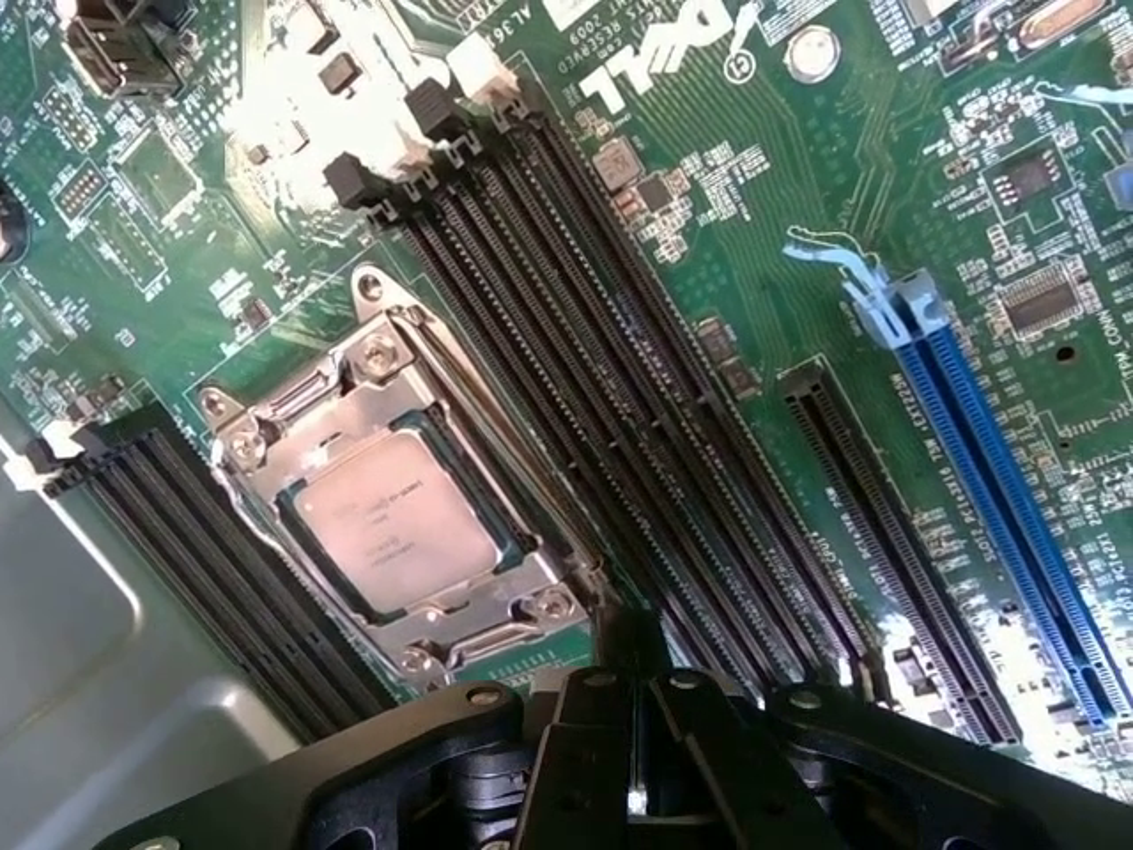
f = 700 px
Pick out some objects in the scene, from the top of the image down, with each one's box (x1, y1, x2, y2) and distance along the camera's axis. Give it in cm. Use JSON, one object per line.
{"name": "green motherboard", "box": [0, 0, 1133, 802], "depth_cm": 15.4}
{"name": "black PCIe slot", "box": [513, 115, 885, 698], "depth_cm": 13.8}
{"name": "black PCIe slot", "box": [476, 161, 827, 676], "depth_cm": 13.3}
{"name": "black PCIe slot", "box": [435, 188, 761, 659], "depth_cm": 13.9}
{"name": "black PCIe slot", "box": [402, 221, 774, 687], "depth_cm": 15.4}
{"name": "silver CPU processor", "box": [198, 266, 597, 687], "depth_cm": 15.5}
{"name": "blue PCIe slot", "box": [896, 328, 1133, 728], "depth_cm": 11.5}
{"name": "black PCIe slot", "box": [784, 365, 1021, 744], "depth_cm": 12.4}
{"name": "black RAM slot", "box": [48, 404, 397, 742], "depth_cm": 18.1}

